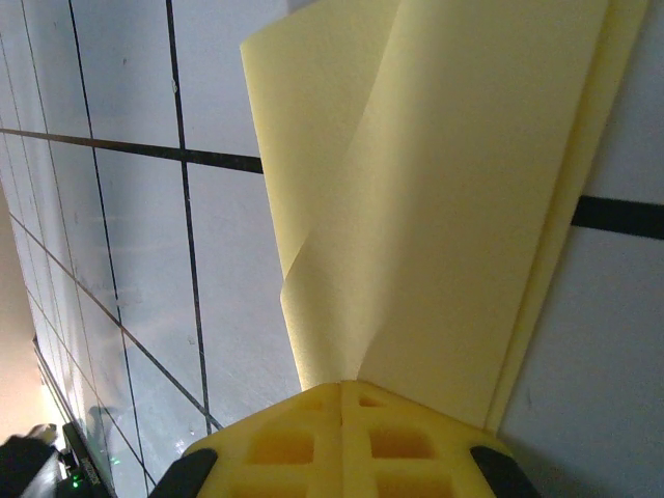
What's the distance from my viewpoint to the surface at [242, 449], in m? 0.064 meters
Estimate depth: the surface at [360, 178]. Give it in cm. 7.7 centimeters
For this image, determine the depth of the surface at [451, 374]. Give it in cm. 7.1 centimeters
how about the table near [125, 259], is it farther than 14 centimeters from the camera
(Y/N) Y
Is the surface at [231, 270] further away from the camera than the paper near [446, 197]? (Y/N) Y
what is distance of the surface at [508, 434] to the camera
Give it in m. 0.067 meters
